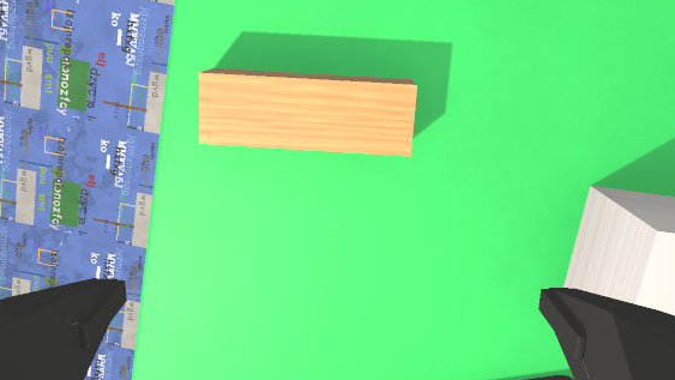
Of the two candidates, the block at (646, 252) and the block at (307, 112), the one nearest the TCP is the block at (307, 112).
To face the surface at (246, 122) head-on, the hand should translate 3.6cm left and 2.5cm up.
Along where the gripper points, the separation between its tips and the surface at (246, 122) is 9.7cm.
The left/right displacement of the surface at (601, 291) relative to the tool tip is 11.1cm right.
